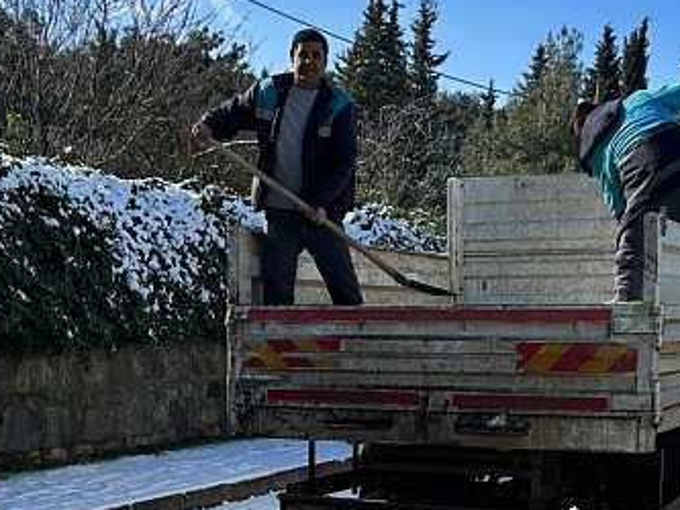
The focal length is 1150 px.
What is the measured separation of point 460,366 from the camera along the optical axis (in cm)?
564

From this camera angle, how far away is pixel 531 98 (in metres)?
34.6

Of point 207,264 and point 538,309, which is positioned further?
point 207,264

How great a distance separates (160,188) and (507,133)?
75.1 feet

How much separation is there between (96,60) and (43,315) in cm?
978

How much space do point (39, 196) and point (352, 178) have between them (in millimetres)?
4023

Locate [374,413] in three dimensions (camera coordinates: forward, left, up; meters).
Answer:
(5.87, -0.18, -0.81)

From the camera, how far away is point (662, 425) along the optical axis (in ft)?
17.7

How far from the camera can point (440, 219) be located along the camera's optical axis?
1859 cm

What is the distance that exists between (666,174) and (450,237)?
2173 millimetres

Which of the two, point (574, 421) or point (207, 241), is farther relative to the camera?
point (207, 241)

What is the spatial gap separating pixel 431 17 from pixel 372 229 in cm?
3910

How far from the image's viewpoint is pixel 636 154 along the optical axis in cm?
703

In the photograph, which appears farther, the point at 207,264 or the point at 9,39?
the point at 9,39

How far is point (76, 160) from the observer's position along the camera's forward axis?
16188mm

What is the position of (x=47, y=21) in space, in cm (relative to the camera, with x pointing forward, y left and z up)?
(1841, 464, 371)

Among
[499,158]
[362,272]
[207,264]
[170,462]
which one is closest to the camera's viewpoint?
[362,272]

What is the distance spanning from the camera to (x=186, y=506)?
850 centimetres

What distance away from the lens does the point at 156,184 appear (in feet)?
39.7

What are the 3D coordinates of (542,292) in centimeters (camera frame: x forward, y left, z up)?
(849, -151, -28)

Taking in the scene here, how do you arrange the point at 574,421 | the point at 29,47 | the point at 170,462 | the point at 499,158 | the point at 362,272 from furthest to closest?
the point at 499,158 > the point at 29,47 > the point at 170,462 > the point at 362,272 > the point at 574,421

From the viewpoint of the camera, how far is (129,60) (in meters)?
18.7

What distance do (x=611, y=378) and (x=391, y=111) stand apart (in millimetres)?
24832
